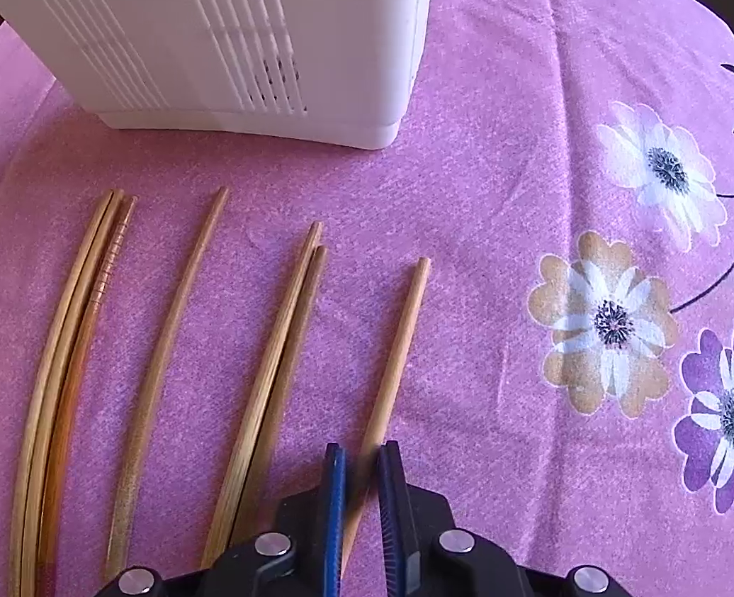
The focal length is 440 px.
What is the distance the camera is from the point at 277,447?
12.5cm

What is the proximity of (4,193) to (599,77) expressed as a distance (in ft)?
0.962

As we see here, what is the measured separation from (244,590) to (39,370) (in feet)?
0.419

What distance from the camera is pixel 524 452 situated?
123mm

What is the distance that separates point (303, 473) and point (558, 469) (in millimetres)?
81

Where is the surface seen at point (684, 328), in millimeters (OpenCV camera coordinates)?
(120, 7, 133)

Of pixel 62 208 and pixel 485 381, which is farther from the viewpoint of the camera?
pixel 62 208

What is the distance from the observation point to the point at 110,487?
0.395 ft

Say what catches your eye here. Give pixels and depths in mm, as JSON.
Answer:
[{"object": "table", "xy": [572, 65], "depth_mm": 170}, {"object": "basket", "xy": [217, 8], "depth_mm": 92}]

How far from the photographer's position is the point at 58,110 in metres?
0.172

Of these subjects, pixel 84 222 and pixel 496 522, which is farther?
pixel 84 222

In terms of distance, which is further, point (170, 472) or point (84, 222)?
point (84, 222)

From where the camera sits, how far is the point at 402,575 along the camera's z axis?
6.8 cm

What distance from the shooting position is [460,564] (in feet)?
0.222

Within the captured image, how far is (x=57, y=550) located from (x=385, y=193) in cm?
18.1

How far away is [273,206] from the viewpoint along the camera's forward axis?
148 mm

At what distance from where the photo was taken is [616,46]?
177mm

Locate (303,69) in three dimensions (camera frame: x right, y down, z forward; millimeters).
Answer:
(-18, -67, 114)
